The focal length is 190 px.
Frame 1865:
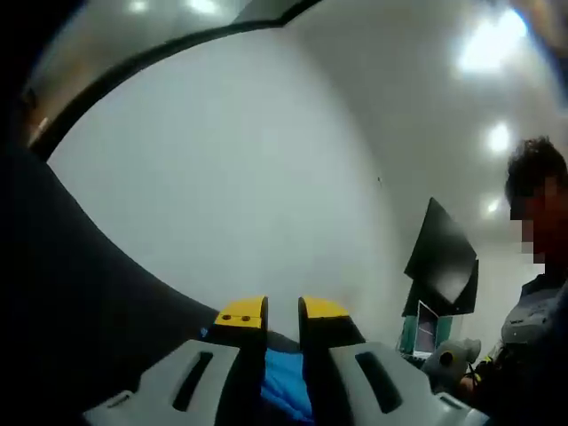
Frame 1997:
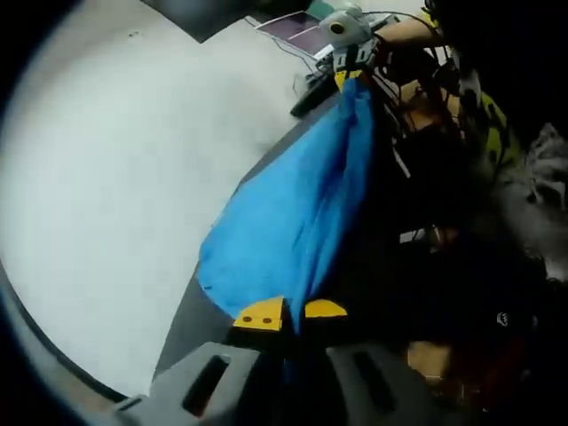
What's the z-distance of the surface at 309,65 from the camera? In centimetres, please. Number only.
159.5
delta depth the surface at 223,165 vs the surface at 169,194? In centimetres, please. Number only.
19.0
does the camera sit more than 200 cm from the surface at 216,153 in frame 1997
No
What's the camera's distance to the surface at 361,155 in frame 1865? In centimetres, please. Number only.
146.0
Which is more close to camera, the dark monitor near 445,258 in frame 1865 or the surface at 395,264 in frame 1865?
dark monitor near 445,258 in frame 1865
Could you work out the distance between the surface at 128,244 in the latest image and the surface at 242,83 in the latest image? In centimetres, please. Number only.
117.6
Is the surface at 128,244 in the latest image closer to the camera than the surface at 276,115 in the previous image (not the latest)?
Yes
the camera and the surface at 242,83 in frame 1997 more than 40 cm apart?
Yes
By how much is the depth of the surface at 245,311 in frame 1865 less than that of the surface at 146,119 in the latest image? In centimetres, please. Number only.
53.6
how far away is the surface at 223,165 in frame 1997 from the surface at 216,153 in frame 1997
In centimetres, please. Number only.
7.5
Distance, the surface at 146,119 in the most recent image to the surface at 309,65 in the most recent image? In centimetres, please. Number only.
178.4
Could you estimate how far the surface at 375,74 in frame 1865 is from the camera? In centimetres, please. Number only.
108.5
